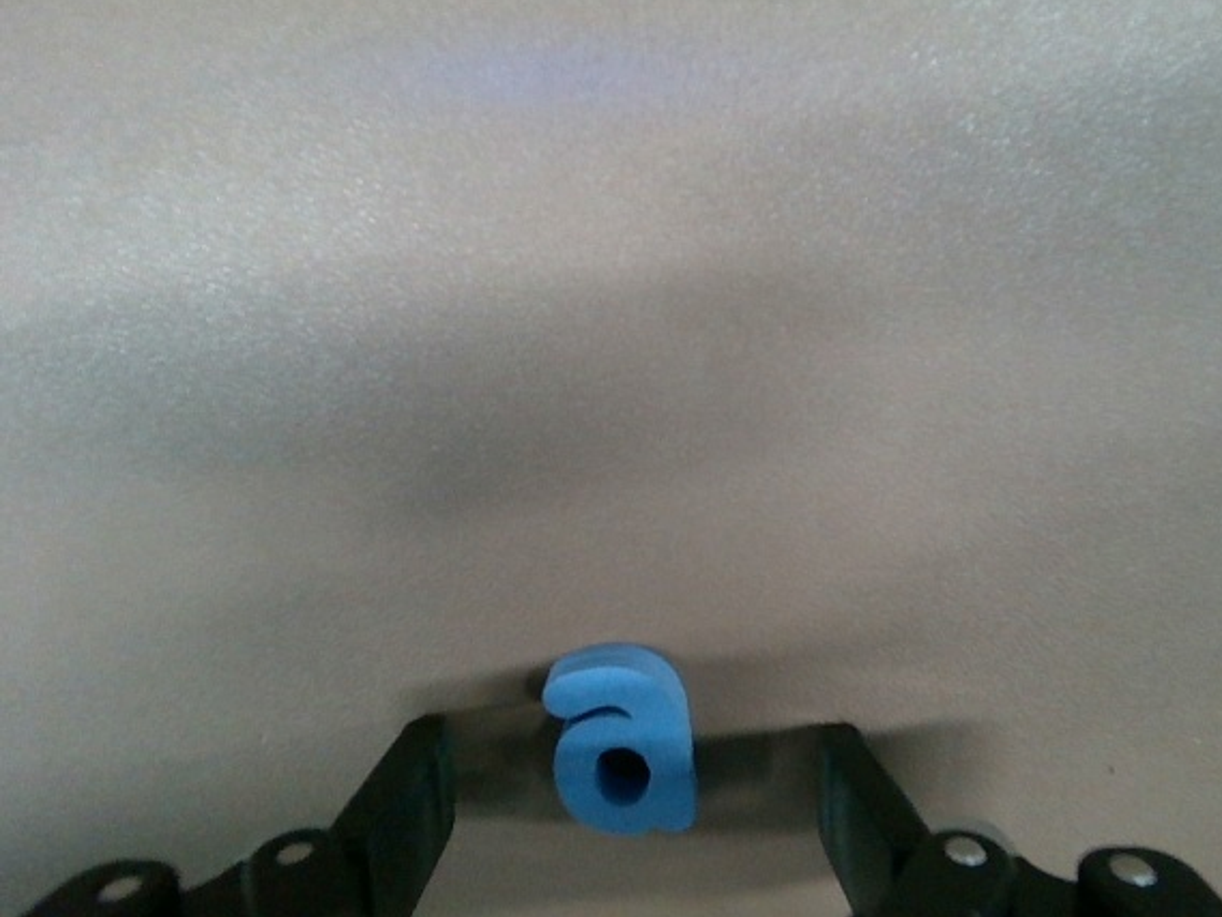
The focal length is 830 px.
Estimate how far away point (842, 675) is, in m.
0.144
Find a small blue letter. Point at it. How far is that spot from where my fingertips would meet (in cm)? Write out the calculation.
Where the fingertips would meet: pixel (637, 744), depth ≈ 16.4 cm
Small blue letter: pixel (623, 759), depth ≈ 14.8 cm
Forward = object depth − fingertip depth = 14.8 − 16.4 = -1.6 cm
Right of the fingertips ≈ -0.1 cm
Down from the fingertips ≈ -0.3 cm
Total distance = √(forward² + right² + down²) = √((-1.6)² + (-0.1)² + (-0.3)²) = 1.6 cm
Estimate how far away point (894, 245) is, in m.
0.126
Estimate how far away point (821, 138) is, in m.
0.123
